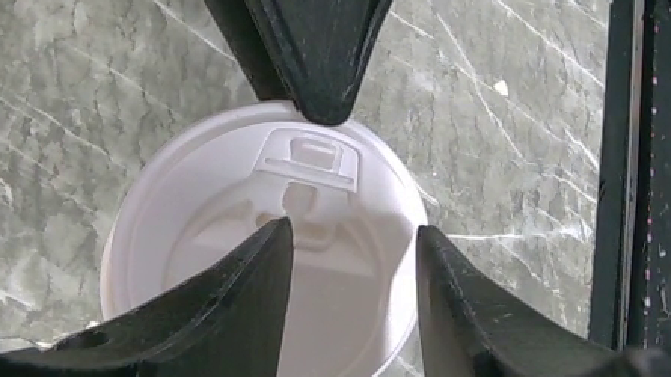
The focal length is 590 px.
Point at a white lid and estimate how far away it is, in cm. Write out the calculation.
Pixel: (252, 165)
Edge pixels: (148, 164), (407, 336)
Size in the image = sqrt((407 - 148)^2 + (336 - 164)^2) = 311 px
True size: about 8.5 cm
Depth = focal length * true size / size in the image = 590 * 8.5 / 311 = 16.1 cm
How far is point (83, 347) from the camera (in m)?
0.072
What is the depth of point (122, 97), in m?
0.274
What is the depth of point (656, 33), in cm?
39.1
